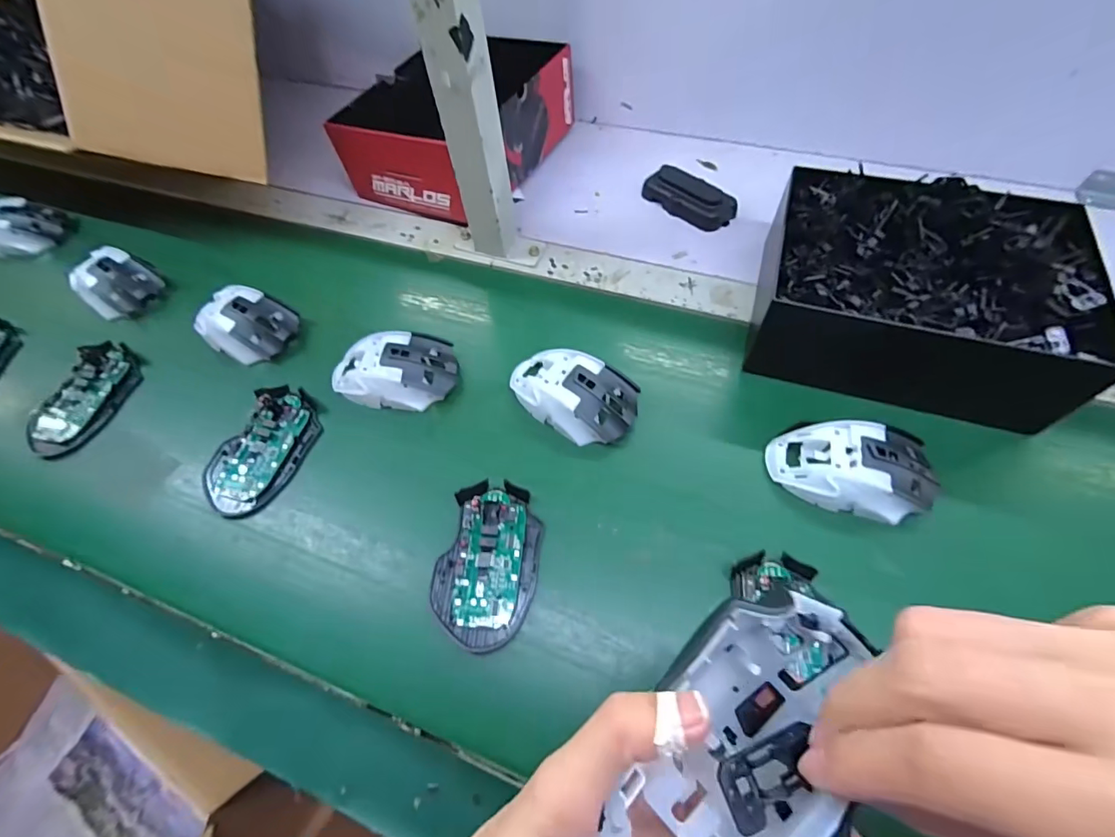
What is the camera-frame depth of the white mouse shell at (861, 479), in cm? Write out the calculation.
Edges: (765, 447), (938, 487)
Real size across the line of sight ≈ 13.3 cm
Apparent size = √((938 - 765)² + (487 - 447)²) = 178 px
Focal length ≈ 480 px
Depth = focal length · real size / apparent size = 480 · 13.3 / 178 = 35.9 cm
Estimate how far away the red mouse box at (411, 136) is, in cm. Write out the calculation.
Edges: (357, 194), (569, 47)
Real size across the line of sight ≈ 31.3 cm
Apparent size = √((569 - 357)² + (194 - 47)²) = 258 px
Depth = focal length · real size / apparent size = 480 · 31.3 / 258 = 58.2 cm
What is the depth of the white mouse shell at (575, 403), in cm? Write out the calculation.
Edges: (520, 363), (630, 431)
Real size across the line of sight ≈ 11.1 cm
Apparent size = √((630 - 520)² + (431 - 363)²) = 129 px
Depth = focal length · real size / apparent size = 480 · 11.1 / 129 = 41.3 cm
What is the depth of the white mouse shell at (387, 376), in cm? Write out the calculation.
Edges: (334, 367), (459, 377)
Real size across the line of sight ≈ 11.3 cm
Apparent size = √((459 - 334)² + (377 - 367)²) = 125 px
Depth = focal length · real size / apparent size = 480 · 11.3 / 125 = 43.4 cm
